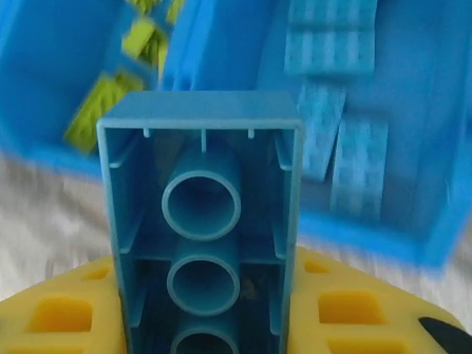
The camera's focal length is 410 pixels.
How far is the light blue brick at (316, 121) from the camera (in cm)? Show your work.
Real size ≈ 6.7 cm
Edge pixels: (303, 173), (325, 86)
Apparent size = √((325 − 303)² + (173 − 86)²) = 90 px
Depth = focal length × real size / apparent size = 410 × 6.7 / 90 = 30.5 cm
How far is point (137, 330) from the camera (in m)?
0.064
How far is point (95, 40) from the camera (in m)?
0.381
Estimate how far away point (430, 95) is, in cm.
28.8
